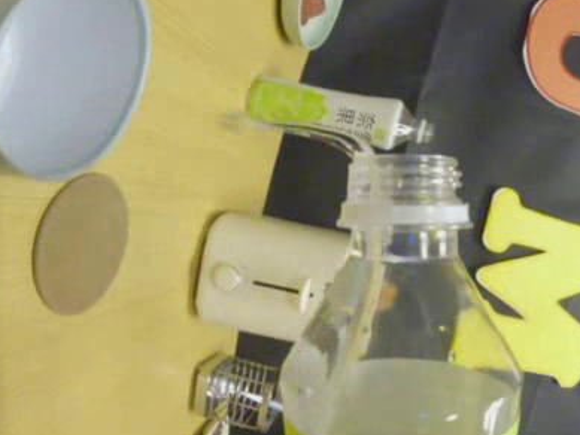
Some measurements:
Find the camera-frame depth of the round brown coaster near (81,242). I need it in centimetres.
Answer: 26.8 centimetres
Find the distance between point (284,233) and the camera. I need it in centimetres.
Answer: 46.3 centimetres
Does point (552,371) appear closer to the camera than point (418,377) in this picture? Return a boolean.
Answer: False
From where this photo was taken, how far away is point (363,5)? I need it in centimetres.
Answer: 70.0 centimetres
